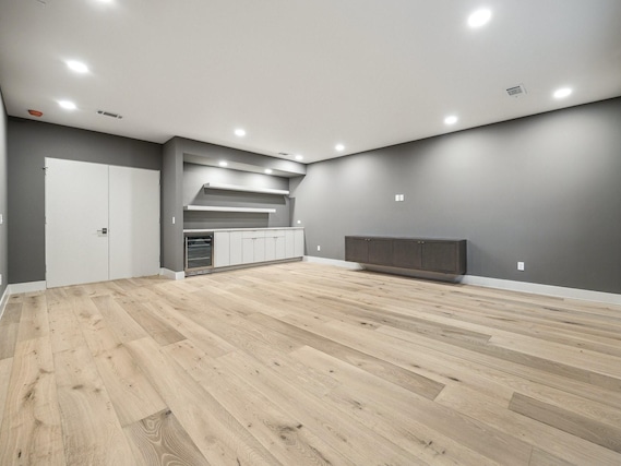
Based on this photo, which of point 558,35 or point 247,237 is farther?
point 247,237

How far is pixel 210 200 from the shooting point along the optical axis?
6436 millimetres

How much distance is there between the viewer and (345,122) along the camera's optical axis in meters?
4.49

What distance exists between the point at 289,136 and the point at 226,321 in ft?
11.6

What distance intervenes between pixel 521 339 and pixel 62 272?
20.5 feet

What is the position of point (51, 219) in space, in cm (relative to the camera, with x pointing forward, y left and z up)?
(465, 405, 21)

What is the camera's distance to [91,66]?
9.73 ft

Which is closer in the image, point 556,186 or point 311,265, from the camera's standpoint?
point 556,186

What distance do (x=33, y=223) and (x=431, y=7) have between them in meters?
5.85

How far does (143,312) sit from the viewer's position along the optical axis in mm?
3307

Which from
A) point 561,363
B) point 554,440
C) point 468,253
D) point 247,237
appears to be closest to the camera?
point 554,440

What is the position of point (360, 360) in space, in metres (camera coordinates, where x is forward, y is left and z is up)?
(2.07, -0.38, -0.94)

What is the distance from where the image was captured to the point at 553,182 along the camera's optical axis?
12.5 ft

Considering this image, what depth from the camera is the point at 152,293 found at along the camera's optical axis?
4237mm

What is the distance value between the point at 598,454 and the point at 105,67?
463cm

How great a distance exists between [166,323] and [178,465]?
1964mm

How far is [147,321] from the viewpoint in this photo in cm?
301

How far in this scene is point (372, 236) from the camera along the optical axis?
231 inches

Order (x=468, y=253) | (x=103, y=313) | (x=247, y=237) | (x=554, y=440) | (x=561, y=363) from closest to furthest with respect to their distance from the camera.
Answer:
(x=554, y=440) < (x=561, y=363) < (x=103, y=313) < (x=468, y=253) < (x=247, y=237)

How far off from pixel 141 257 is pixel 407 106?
210 inches

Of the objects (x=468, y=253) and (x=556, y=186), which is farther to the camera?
(x=468, y=253)

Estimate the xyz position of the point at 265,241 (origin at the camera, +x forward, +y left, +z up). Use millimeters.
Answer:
(6724, 1035, -207)

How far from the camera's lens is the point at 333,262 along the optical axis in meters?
6.81
